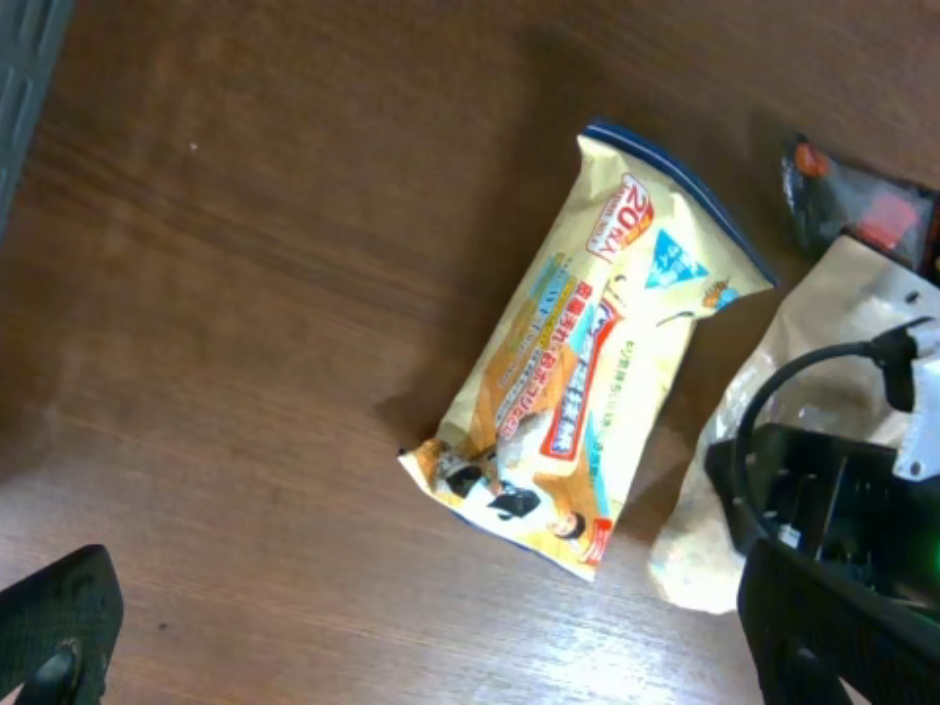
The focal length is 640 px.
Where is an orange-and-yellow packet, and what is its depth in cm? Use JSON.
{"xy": [643, 263], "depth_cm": 30.6}
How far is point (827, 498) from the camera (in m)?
0.279
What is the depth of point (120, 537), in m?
0.326
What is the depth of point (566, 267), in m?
0.296
